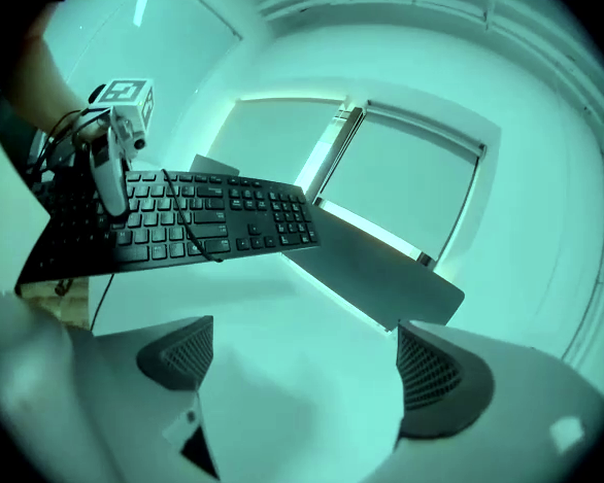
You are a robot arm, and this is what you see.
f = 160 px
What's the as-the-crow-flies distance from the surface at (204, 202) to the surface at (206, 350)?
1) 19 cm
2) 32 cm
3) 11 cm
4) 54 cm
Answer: 1
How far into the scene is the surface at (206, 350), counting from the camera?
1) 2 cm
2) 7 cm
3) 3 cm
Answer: 2
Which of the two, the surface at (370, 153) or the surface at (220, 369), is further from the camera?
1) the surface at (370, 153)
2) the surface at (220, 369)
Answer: 1
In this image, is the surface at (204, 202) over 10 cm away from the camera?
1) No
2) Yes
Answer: 2
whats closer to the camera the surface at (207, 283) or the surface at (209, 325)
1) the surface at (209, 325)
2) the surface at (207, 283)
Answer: 1
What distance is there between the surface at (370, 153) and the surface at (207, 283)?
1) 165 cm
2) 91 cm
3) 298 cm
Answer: 2
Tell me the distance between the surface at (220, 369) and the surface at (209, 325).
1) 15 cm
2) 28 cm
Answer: 1
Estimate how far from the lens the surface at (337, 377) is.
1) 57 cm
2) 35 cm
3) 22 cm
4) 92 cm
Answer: 3
